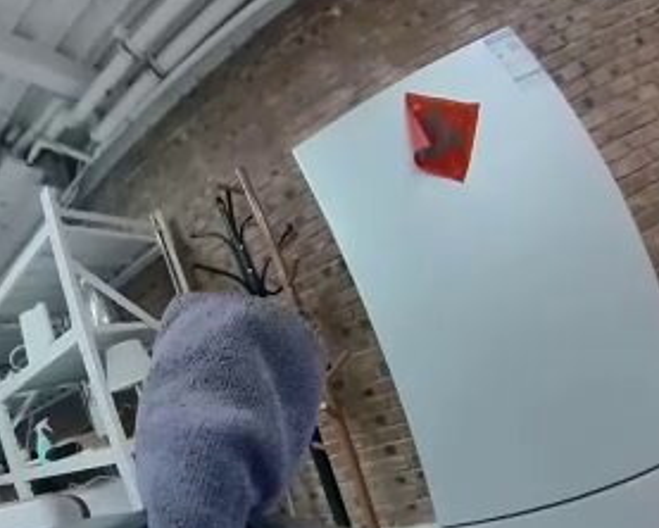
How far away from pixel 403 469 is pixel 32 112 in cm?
249.8

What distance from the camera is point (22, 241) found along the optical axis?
6.168 feet

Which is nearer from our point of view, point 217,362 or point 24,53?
point 217,362

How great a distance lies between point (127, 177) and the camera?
1787 mm

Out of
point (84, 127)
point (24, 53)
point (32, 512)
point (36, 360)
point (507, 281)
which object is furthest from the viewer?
point (84, 127)

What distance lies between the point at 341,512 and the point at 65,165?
2138 millimetres

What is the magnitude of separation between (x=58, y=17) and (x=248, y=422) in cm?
200.9

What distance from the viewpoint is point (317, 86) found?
1.48m

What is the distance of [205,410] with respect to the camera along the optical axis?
0.09 meters

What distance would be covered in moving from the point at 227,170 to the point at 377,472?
1390mm

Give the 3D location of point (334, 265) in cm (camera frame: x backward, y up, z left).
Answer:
(-139.0, -0.4, -1.9)

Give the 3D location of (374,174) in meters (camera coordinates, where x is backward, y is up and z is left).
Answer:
(-0.738, 0.173, -0.090)

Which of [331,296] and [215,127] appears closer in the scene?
[331,296]

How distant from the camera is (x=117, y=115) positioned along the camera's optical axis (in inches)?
58.83

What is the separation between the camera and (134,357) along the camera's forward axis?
1123mm

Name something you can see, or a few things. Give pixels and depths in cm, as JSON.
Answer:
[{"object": "small red sticker", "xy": [441, 129], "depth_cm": 70.0}]

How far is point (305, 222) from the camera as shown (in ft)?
4.72

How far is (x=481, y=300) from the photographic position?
66.3 centimetres
